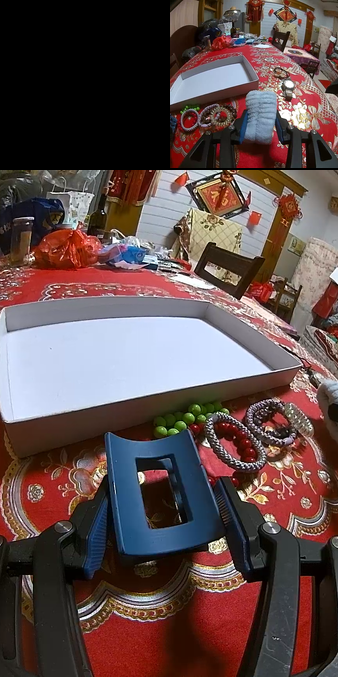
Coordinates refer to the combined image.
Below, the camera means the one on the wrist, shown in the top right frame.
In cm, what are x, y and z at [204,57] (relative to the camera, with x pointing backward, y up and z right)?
(-52.3, 21.6, -39.4)

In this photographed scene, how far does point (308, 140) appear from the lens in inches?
2.03

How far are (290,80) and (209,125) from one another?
0.259 metres

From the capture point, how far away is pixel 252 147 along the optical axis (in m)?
0.101

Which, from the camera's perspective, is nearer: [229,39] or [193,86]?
[193,86]

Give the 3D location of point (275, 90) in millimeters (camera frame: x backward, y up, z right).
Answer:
(-208, -17, 59)

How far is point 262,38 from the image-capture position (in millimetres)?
1021

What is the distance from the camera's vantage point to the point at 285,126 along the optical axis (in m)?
0.073

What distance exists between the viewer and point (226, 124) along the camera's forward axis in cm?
12.2

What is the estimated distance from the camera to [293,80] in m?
0.246

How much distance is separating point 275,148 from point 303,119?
0.281ft

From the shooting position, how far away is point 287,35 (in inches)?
22.51

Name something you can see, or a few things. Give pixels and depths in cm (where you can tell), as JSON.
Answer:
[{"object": "box", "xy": [212, 91]}, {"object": "pendant", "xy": [280, 74], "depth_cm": 26.3}, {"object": "fluffy pale blue scrunchie", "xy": [260, 115], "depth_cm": 10.0}, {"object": "clear coil tie", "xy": [221, 116]}, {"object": "metal wristwatch", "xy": [288, 86], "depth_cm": 20.1}]

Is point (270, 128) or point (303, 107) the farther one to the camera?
point (303, 107)

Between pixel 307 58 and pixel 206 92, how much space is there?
6.555 ft

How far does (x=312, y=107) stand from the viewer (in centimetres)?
15.4

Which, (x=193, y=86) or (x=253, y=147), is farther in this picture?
(x=193, y=86)

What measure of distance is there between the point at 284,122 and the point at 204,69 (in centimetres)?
37.4
